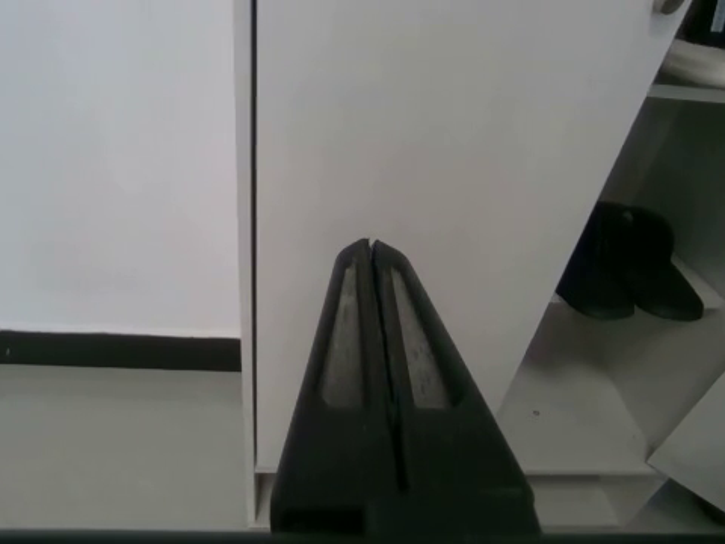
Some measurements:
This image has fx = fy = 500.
3D distance between the surface at x=595, y=277 and the surface at x=18, y=244 (meters): 0.672
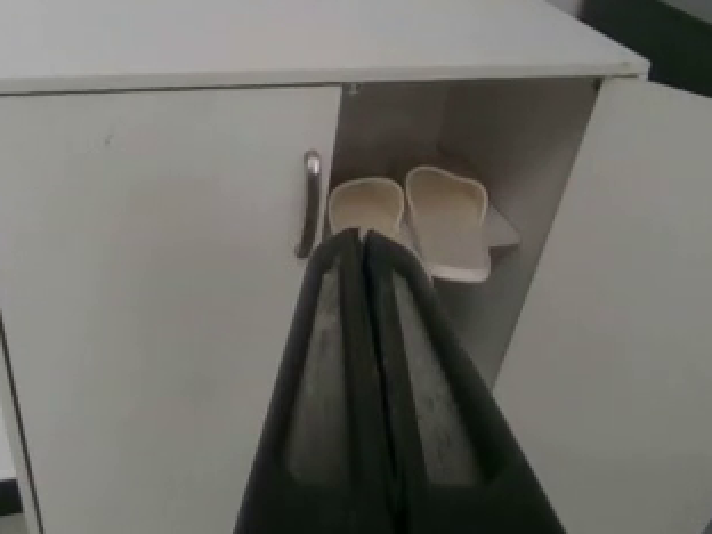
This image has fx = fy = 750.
3D distance between the surface at x=418, y=37 and the surface at x=468, y=158 (meters): 0.288
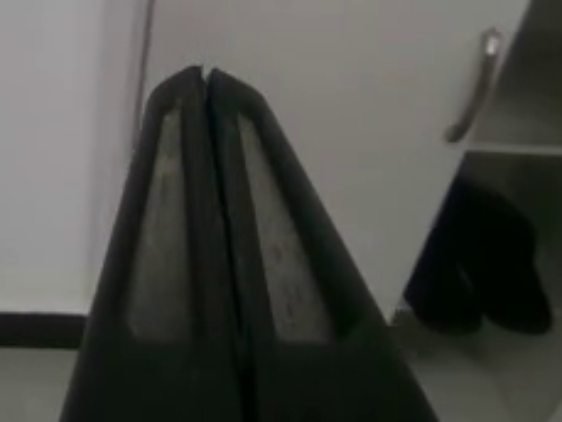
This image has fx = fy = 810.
3D distance between the surface at x=50, y=334 and the surface at x=234, y=20 (meters): 0.687
